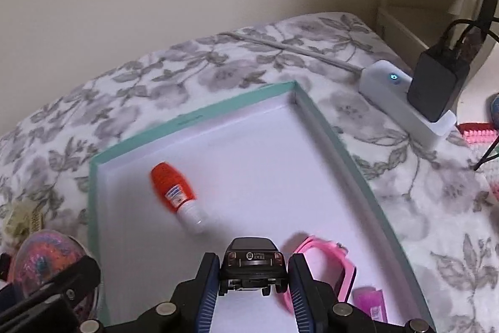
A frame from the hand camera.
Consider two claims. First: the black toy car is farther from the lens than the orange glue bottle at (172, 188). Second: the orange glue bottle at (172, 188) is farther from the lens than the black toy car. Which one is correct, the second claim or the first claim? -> the second claim
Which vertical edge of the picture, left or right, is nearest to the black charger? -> right
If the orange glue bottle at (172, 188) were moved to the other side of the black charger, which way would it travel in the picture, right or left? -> right
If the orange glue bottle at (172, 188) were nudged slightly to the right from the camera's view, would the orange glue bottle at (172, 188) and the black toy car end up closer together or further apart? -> closer together
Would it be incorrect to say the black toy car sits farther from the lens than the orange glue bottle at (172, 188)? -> yes
